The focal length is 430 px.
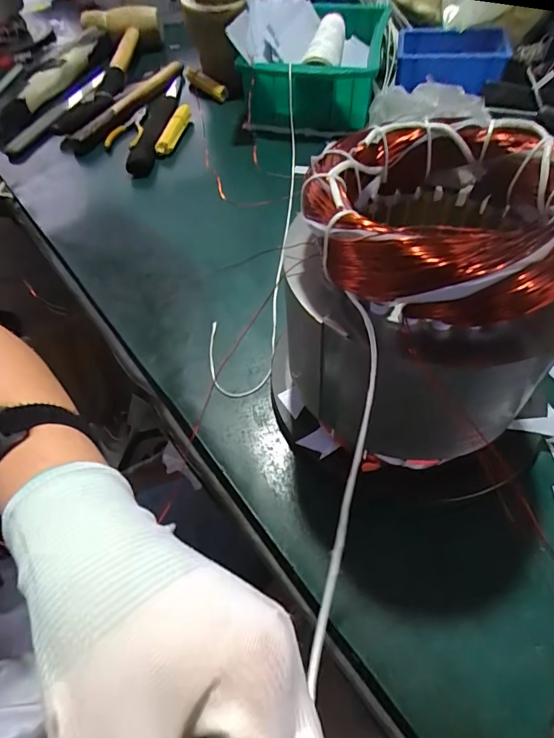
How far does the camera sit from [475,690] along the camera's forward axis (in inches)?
8.81

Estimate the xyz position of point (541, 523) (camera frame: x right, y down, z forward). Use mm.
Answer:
(162, 95, 268)

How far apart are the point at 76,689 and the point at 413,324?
180 mm

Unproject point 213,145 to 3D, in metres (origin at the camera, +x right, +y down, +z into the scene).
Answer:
(-0.091, -0.319, 0.619)

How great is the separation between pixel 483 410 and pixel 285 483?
13.6 cm

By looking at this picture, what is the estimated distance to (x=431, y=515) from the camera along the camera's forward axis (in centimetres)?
27.3

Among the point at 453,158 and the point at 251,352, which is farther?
the point at 251,352

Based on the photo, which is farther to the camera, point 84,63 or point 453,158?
point 84,63

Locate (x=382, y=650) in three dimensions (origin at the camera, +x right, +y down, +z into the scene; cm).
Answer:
(5.7, 15.2, 23.4)

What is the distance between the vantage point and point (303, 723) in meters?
0.144

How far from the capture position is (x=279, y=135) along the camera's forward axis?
576 mm

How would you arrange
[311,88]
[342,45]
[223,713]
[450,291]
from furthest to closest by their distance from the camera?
1. [342,45]
2. [311,88]
3. [450,291]
4. [223,713]

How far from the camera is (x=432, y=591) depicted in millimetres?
253

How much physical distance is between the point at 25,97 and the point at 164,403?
0.553 m

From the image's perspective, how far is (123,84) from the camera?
646mm

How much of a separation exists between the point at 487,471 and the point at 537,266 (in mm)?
162

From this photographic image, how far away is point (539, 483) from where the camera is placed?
11.08 inches

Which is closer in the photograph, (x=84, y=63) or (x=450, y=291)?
(x=450, y=291)

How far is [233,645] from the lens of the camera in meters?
0.133

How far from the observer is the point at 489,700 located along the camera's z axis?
221 mm

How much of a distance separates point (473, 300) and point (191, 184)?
0.456 m

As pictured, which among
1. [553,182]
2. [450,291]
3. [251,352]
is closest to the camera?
[450,291]

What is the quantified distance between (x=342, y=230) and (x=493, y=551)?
0.700 feet
